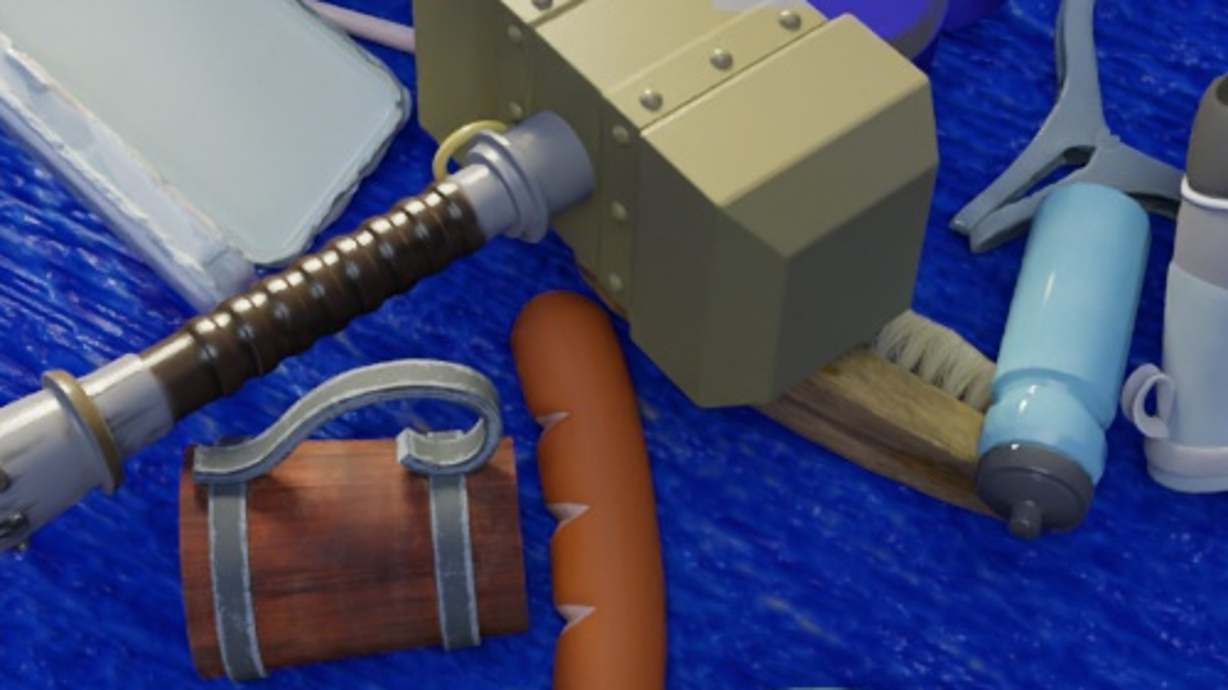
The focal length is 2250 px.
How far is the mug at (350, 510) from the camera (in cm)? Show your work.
Endpoints: (178, 519), (518, 519)
Actual span: about 11.5 cm
Span in pixels = 518 - 178 = 340 px
Distance = focal length * actual span / span in pixels = 2250 * 11.5 / 340 = 76.1 cm
